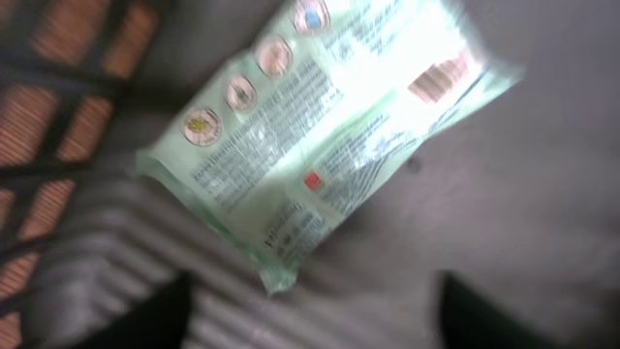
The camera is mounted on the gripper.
Prompt: how much do i slide the jaws over and up or down so they're lined up on the green packet at x=362, y=73
Use centimetres. Tell me briefly.
Response: 2.1 cm to the right and 5.4 cm up.

Prompt: Advance the TCP 4.2 cm along its approach direction: would it remain short of the green packet at x=362, y=73?
Response: Yes.

